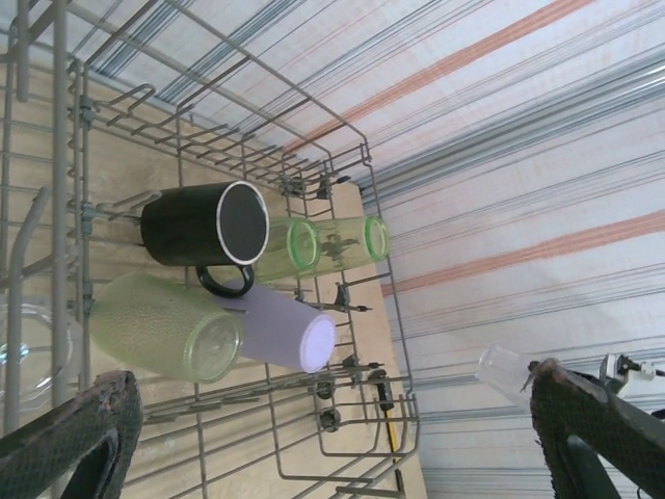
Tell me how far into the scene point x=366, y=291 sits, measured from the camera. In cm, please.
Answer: I'd say 85.4 cm.
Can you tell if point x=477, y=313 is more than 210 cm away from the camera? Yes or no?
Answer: No.
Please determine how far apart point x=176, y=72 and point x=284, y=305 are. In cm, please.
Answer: About 33.0 cm, straight-line.
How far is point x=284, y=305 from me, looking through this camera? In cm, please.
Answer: 41.8 cm.
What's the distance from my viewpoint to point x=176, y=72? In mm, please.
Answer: Roughly 509 mm.
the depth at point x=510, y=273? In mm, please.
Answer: It's about 832 mm away.
